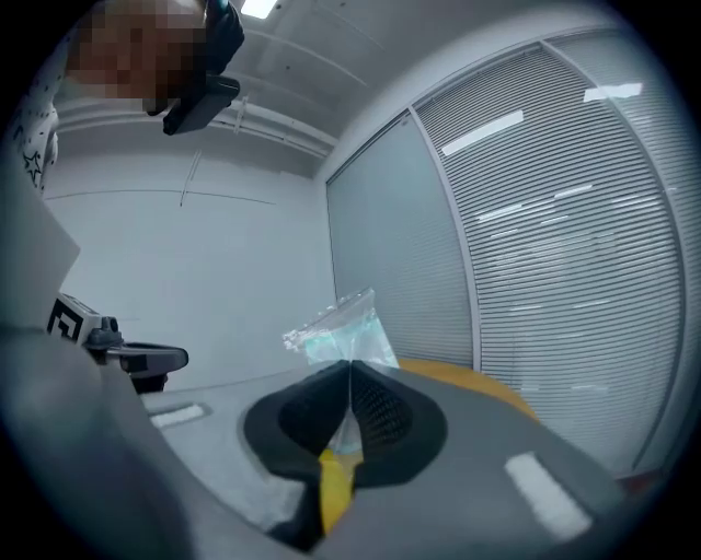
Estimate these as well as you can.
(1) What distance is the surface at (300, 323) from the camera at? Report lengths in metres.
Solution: 1.35
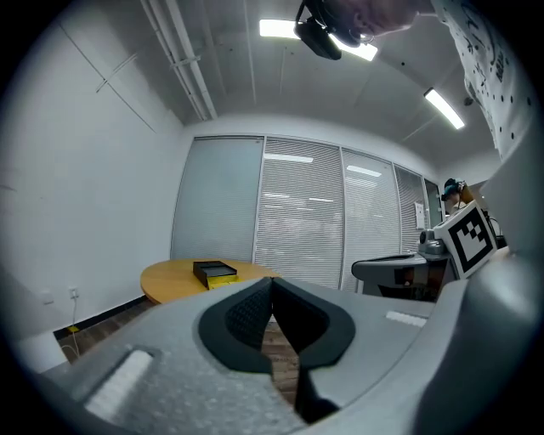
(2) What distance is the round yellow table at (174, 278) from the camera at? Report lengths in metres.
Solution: 0.58
